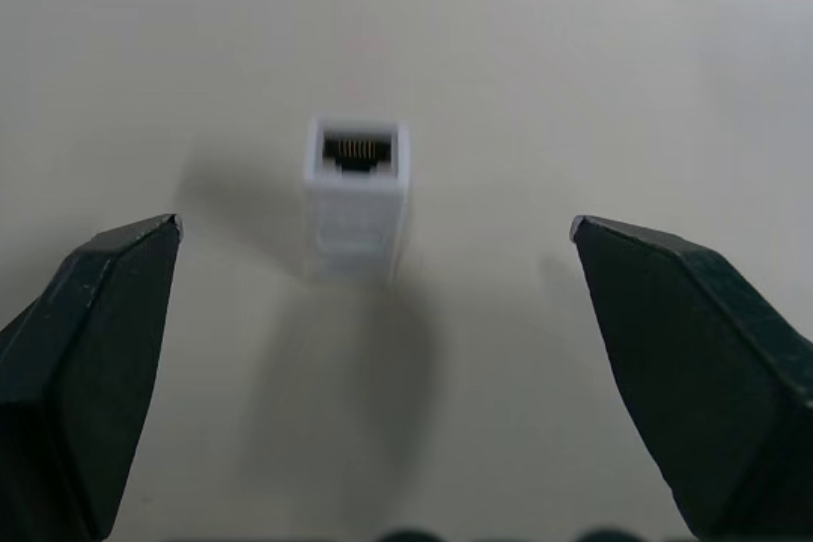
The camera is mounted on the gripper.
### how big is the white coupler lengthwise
Approx. 1.4 inches.

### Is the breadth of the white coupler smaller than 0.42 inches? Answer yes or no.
No.

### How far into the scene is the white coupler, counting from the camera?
Approx. 5.1 inches.

